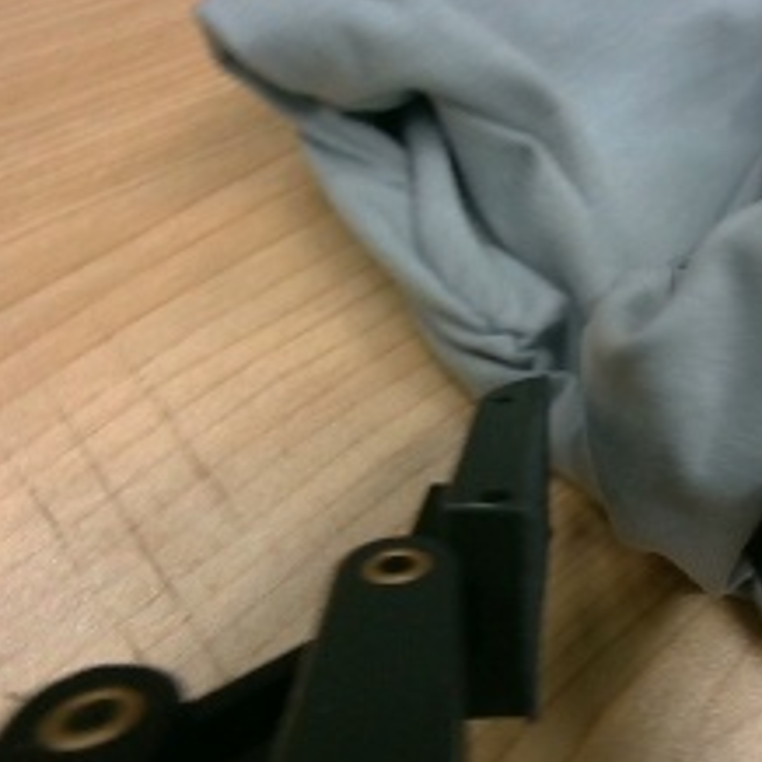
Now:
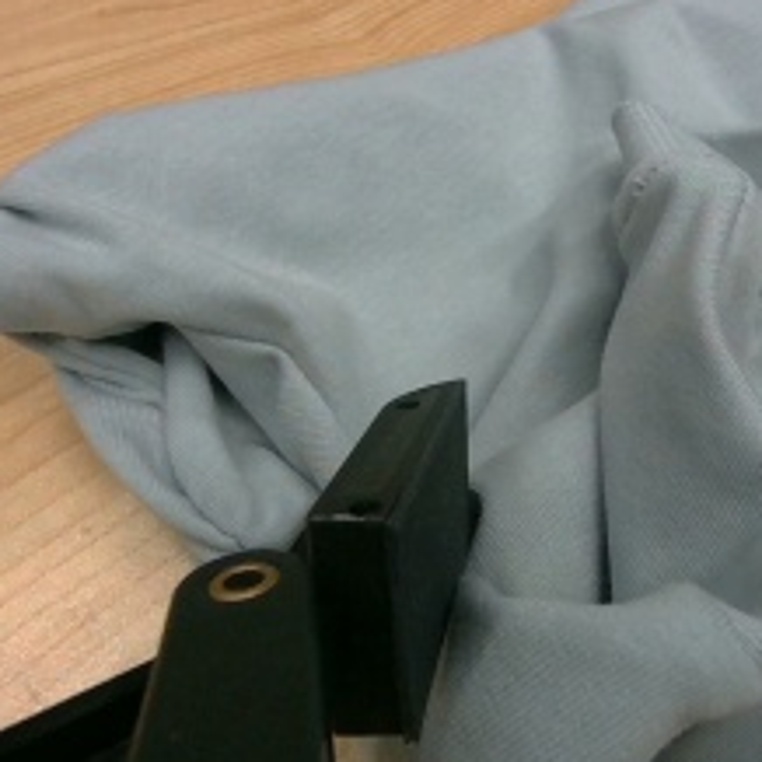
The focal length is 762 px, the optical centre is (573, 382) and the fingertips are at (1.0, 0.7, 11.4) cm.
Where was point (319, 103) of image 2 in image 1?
out of view
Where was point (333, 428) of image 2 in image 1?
[589, 222]
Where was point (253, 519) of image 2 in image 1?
[503, 305]
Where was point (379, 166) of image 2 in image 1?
out of view
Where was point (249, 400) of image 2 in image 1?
[487, 193]
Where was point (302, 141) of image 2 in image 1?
out of view
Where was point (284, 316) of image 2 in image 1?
[551, 102]
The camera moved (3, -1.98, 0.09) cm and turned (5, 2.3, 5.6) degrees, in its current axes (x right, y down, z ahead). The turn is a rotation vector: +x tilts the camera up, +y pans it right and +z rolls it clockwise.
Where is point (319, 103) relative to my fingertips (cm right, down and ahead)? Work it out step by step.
Match in image 1: out of view, so can't triangulate
Depth ≈ 14.0 cm
Right of the camera = (x - centre x) · depth / focal length = (319 - 573) · 14.0 / 762 = -4.7 cm
Down from the camera = (y - centre y) · depth / focal length = (103 - 382) · 14.0 / 762 = -5.1 cm
Offset = (right, down, depth) - fingertips = (-4.7, -5.1, 14.0) - (1.0, 0.7, 11.4) = (-5.7, -5.8, 2.6) cm
If I closed now, would that point be between the fingertips? no
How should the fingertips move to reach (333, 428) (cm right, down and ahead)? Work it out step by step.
Match in image 1: (589, 222)
Lens distortion: small
Corrected for the turn = (589, 222) rotated by (-5, -2.3, -5.6) degrees = (546, 291)
Shift in x = 546 - 333 = 213 px
Pixels from centre = 546 - 573 = -27 px
Depth = (focal length · move right - pixels from centre · move ahead) / shift = (762 · 3 - (-27) · 0.09) / 213 = (2286 - (-2.43)) / 213 = 2288.43 / 213 = 10.7 cm
Right of the camera = (x - centre x) · depth / focal length = (333 - 573) · 10.7 / 762 = -3.4 cm
Down from the camera = (y - centre y) · depth / focal length = (428 - 382) · 10.7 / 762 = 0.6 cm
Offset = (right, down, depth) - fingertips = (-3.4, 0.6, 10.7) - (1.0, 0.7, 11.4) = (-4.4, -0.1, -0.7) cm
If I closed now, would that point be between the fingertips? maybe
